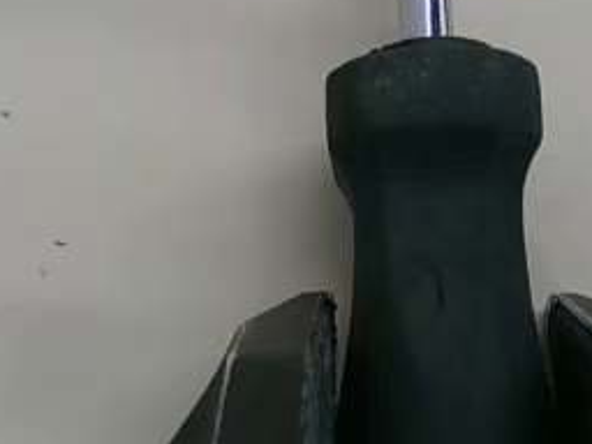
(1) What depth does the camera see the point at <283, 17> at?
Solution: Roughly 11.7 centimetres
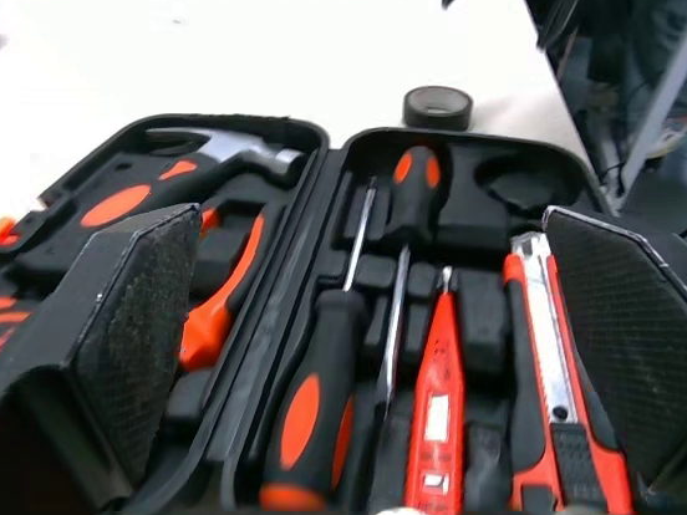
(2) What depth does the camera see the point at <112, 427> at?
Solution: Roughly 6.2 centimetres
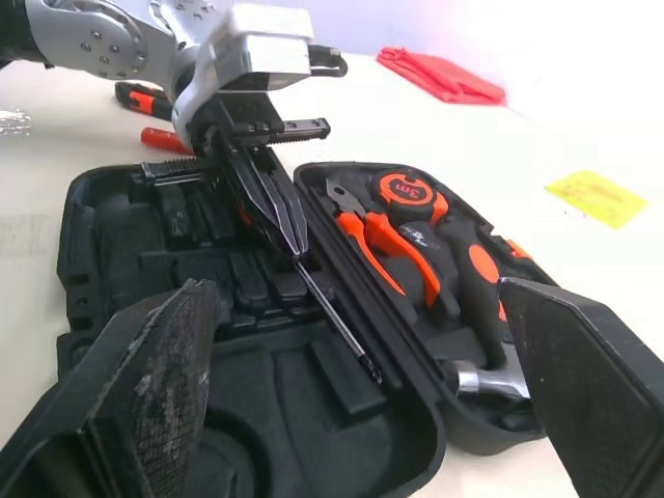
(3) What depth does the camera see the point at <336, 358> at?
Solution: Roughly 21.1 centimetres
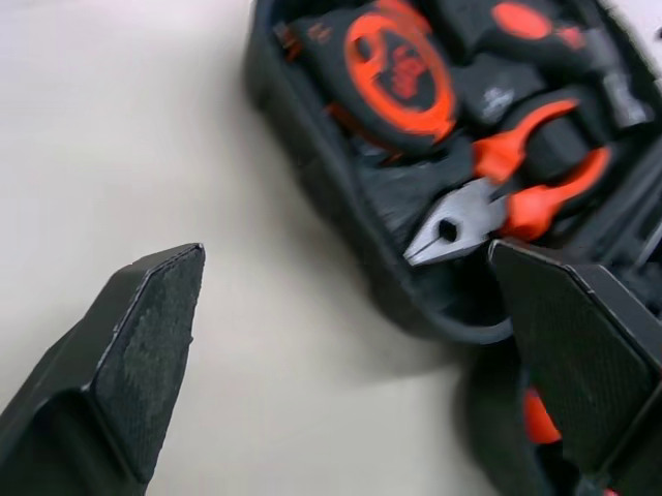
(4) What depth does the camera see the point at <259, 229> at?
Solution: Roughly 14.3 centimetres
